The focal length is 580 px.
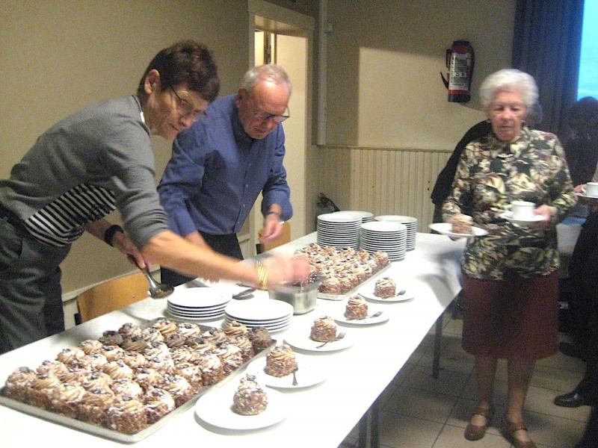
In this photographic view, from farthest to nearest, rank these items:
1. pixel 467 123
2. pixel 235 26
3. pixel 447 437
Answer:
1. pixel 467 123
2. pixel 235 26
3. pixel 447 437

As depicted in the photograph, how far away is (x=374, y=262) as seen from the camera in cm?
231

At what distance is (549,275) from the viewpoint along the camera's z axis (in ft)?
7.59

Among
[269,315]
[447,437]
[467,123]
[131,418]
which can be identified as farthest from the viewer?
[467,123]

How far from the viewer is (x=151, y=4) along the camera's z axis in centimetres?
328

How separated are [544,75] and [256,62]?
2357 millimetres

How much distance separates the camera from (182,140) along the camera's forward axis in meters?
2.16

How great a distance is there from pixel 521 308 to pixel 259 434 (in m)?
1.57

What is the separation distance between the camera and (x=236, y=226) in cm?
238

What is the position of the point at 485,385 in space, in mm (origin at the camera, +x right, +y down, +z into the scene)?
(828, 718, 2557)

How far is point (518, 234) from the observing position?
2223mm

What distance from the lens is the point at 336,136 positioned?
5.36 m

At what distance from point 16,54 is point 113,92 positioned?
2.02 ft

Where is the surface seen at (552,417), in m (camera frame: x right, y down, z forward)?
(1.22, 0.93, 2.77)

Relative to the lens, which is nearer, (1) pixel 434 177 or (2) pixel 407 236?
(2) pixel 407 236

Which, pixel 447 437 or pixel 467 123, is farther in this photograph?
pixel 467 123

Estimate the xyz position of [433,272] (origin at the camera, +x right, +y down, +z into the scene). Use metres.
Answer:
(0.55, 0.20, 2.35)

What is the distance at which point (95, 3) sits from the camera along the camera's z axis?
2.91 metres

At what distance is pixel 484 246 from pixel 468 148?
411 millimetres

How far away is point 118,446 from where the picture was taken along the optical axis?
106 cm

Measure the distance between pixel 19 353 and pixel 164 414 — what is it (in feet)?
1.79

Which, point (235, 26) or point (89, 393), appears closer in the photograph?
point (89, 393)

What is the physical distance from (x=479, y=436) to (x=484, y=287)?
0.71 m
